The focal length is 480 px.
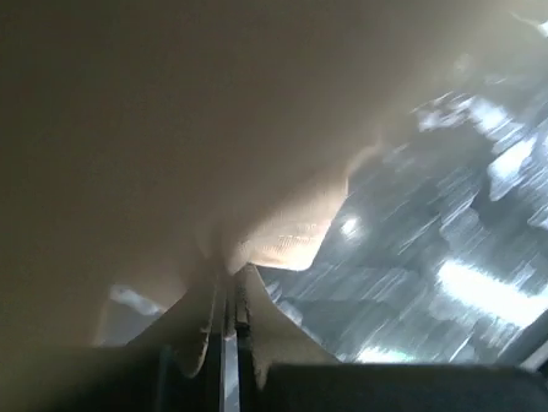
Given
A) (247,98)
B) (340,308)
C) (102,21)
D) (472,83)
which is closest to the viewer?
(102,21)

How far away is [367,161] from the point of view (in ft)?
0.698

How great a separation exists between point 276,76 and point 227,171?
1.65 inches

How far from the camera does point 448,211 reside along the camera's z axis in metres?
0.240

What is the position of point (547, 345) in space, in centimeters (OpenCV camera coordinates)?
(16.0, 8.2, 28.9)

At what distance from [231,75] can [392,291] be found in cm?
14.5

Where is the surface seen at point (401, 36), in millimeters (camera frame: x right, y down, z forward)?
(49, -66, 188)

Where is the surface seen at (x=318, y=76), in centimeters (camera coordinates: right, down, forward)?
(1.7, -5.1, 18.9)

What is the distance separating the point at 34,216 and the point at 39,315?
4.7 centimetres

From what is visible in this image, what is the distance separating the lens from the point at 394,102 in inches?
8.01

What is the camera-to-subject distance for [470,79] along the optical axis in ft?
0.680

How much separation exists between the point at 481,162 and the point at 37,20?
0.197m

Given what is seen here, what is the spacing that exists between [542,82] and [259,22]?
5.09 inches

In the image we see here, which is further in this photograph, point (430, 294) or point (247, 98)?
point (430, 294)

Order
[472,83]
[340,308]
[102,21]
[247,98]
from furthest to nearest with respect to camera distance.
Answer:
1. [340,308]
2. [472,83]
3. [247,98]
4. [102,21]

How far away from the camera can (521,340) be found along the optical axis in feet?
0.932

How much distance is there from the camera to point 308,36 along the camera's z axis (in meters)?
0.181

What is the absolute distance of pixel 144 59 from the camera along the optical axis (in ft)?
0.571

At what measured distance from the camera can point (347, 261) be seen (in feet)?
0.808

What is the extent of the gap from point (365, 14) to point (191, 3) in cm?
6.5

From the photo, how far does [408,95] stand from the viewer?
204 mm

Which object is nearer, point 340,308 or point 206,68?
point 206,68

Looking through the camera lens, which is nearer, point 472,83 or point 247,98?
point 247,98
